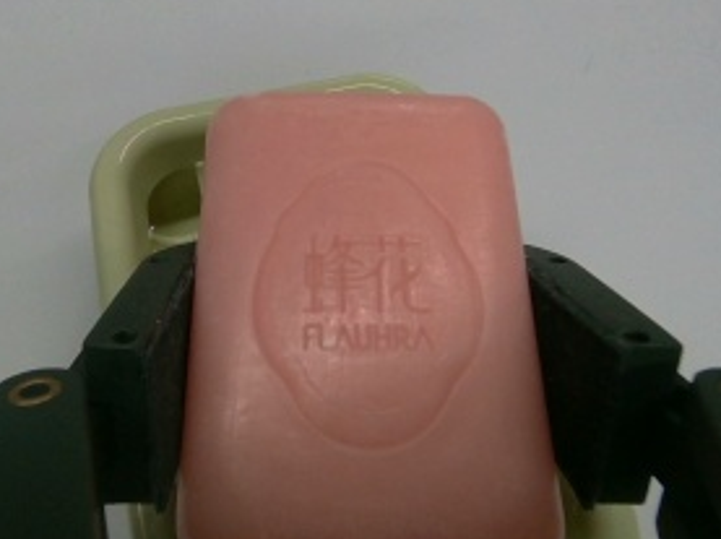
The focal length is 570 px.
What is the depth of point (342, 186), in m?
0.077
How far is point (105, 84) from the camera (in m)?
0.175
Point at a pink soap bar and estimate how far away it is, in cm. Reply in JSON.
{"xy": [370, 449], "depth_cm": 6.6}
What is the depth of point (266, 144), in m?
0.079
